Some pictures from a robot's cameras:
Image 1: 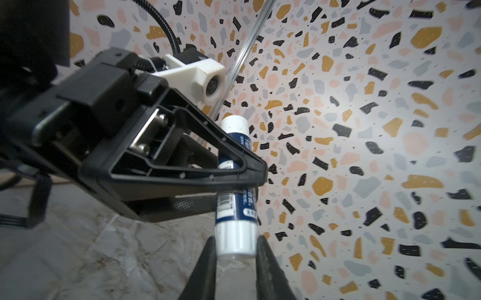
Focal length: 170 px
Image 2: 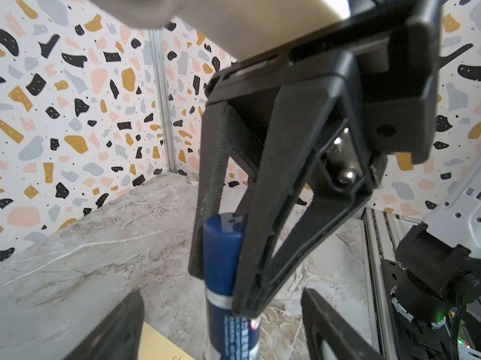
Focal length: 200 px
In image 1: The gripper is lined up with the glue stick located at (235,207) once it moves 0.1 centimetres to the right and 1.8 centimetres up.
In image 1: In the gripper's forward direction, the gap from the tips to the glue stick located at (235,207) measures 0.8 centimetres.
